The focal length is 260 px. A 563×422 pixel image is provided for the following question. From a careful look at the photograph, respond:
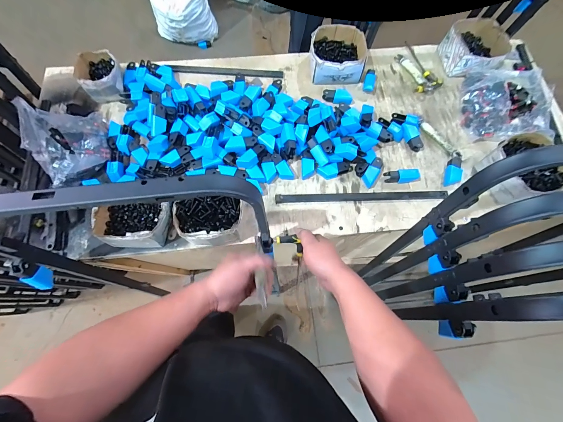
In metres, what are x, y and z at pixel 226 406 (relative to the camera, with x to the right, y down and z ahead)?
(-0.055, 0.196, 0.257)

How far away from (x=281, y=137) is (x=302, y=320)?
94.2cm

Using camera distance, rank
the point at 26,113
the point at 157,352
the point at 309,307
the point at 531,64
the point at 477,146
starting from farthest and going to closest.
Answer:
1. the point at 309,307
2. the point at 531,64
3. the point at 477,146
4. the point at 26,113
5. the point at 157,352

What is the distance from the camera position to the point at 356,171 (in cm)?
68.7

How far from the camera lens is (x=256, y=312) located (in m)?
1.267

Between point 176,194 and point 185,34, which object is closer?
point 176,194

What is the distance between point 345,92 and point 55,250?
883 millimetres

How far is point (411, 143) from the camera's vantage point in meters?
0.728

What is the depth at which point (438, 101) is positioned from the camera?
2.645 ft

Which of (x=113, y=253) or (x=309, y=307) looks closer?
(x=113, y=253)

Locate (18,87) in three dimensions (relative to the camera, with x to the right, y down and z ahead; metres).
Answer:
(-0.763, -0.359, 0.744)

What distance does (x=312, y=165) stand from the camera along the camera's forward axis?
0.694 m

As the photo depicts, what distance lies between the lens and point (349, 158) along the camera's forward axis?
66.9 cm

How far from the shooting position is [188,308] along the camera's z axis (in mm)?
382

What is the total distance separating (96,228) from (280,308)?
929mm

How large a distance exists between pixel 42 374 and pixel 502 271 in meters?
0.594

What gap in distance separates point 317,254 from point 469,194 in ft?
0.922

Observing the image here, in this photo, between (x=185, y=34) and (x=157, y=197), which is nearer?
(x=157, y=197)

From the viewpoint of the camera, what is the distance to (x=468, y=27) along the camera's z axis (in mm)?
862

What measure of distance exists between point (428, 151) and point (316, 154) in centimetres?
33.7

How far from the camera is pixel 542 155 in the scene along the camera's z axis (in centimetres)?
39.1

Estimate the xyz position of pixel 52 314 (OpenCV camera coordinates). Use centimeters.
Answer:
(-116.1, 52.6, 129.7)

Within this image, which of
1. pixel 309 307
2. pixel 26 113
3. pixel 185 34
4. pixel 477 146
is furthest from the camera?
pixel 185 34
